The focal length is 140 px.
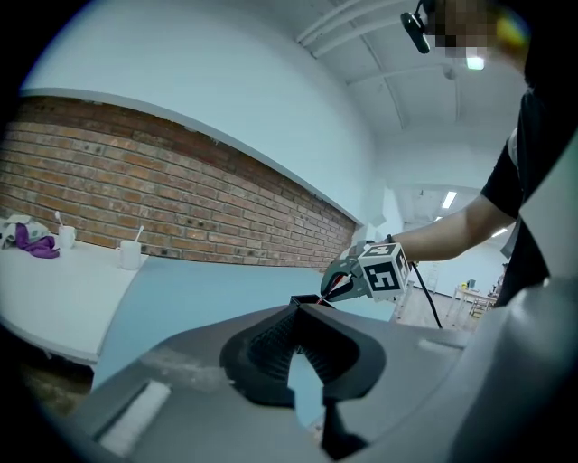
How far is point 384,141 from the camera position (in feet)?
5.327

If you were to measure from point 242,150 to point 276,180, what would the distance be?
1.003 feet

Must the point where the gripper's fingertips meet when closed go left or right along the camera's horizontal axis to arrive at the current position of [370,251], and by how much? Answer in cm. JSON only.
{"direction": "right", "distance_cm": 12.5}

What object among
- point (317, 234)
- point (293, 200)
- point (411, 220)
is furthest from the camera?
point (411, 220)

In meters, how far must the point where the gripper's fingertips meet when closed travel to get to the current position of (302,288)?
0.621

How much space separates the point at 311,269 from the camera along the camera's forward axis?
1.146 meters

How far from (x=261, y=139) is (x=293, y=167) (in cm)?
25.9

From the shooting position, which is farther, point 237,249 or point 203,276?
point 237,249

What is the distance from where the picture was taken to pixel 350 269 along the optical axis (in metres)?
0.250

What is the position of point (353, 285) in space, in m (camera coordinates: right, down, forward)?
(0.129, 0.106, 0.257)

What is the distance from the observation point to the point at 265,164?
0.751 m

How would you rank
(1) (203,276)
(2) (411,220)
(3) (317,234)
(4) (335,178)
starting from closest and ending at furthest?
(1) (203,276) → (4) (335,178) → (3) (317,234) → (2) (411,220)

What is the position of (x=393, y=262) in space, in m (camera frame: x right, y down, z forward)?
(0.148, 0.042, 0.168)

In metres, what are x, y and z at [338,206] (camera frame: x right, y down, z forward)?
(0.446, -0.258, 1.233)

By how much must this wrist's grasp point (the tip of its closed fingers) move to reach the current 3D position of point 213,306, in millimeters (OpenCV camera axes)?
(-240, 163, 240)

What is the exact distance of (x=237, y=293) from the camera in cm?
47.0

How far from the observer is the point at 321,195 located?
107.3cm

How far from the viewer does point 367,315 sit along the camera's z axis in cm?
50.6

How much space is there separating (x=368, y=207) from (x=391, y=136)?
1.279m

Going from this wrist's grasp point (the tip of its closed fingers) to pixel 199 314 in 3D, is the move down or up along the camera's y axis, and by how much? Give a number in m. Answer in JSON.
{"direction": "down", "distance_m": 0.160}

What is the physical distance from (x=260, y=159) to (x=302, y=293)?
748mm

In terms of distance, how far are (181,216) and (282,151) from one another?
64.8cm

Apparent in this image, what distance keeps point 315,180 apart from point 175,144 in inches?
34.37

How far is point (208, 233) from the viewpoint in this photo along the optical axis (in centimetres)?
66.0

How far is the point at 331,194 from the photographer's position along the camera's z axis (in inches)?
43.11

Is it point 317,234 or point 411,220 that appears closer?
point 317,234

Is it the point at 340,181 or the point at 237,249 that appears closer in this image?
the point at 237,249
